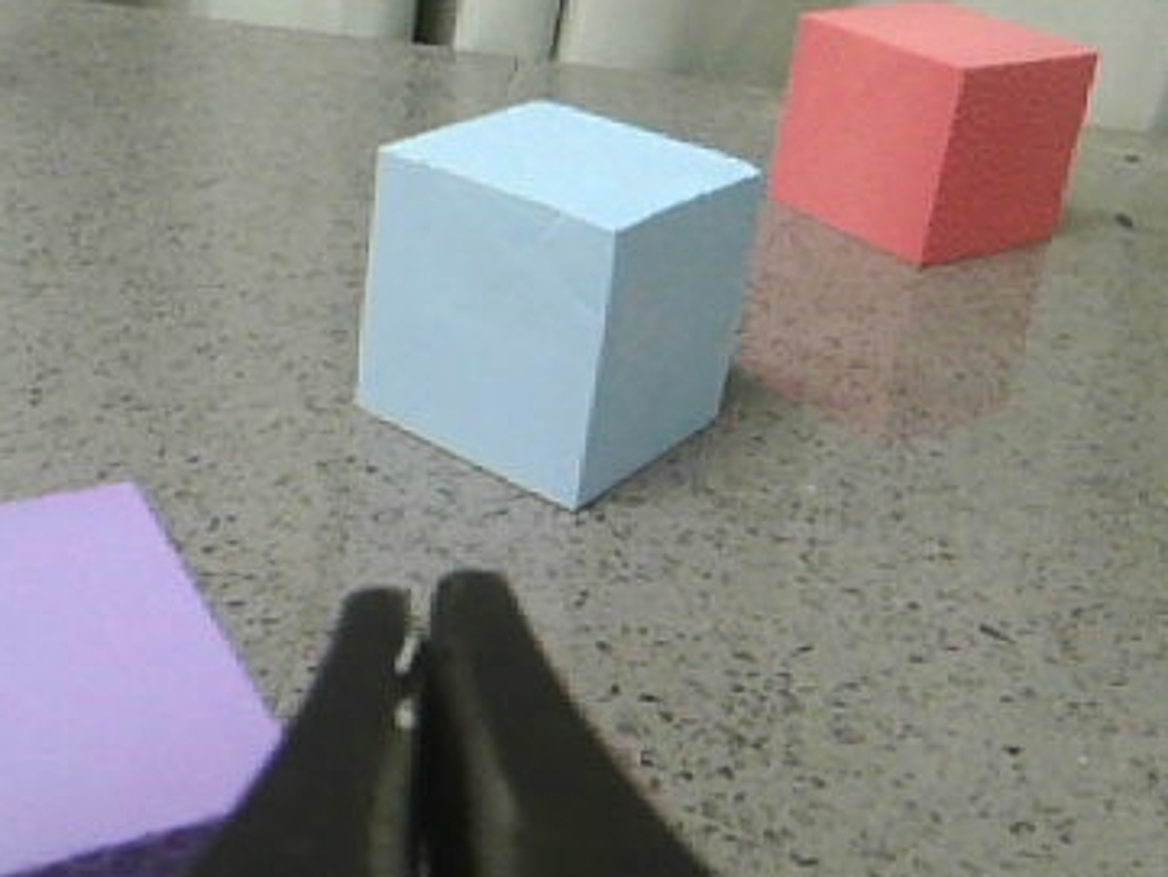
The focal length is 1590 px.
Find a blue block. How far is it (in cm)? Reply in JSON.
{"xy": [554, 273], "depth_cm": 31.1}
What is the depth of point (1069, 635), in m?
0.295
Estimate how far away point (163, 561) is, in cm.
18.7
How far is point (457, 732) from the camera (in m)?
0.092
